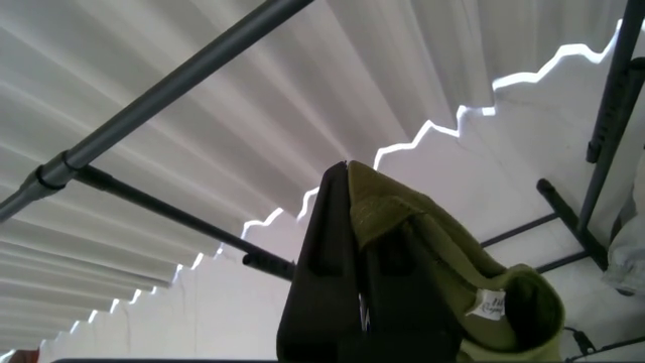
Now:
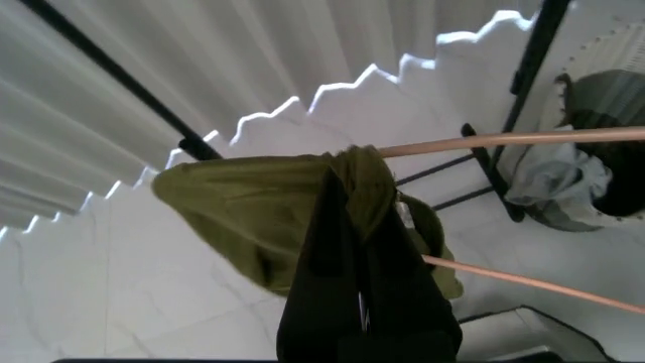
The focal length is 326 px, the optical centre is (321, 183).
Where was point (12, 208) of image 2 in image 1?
[119, 285]
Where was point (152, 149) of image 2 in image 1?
[227, 224]
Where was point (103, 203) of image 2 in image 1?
[190, 273]
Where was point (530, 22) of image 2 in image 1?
[604, 53]
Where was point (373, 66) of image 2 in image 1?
[428, 122]
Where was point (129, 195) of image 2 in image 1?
[212, 264]
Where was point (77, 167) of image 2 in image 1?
[167, 247]
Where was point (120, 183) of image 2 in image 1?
[202, 255]
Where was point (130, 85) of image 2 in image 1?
[195, 226]
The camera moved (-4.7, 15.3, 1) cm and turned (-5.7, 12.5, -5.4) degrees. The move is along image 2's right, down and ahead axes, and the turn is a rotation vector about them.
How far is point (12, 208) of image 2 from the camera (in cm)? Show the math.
In image 1: (119, 285)
Lens distortion: small
Without the rotation = (119, 285) rotated by (5.7, -12.5, 5.4) degrees = (1, 240)
Parallax in y = 240 − 208 = 32 px
Pixels from centre = 240 − 183 = 57 px
Depth = (focal length × move down − pixels from centre × move ahead) / parallax = (326 × 15.3 − 57 × 1) / 32 = (4987.8 − 57) / 32 = 4930.8 / 32 = 154.1 cm
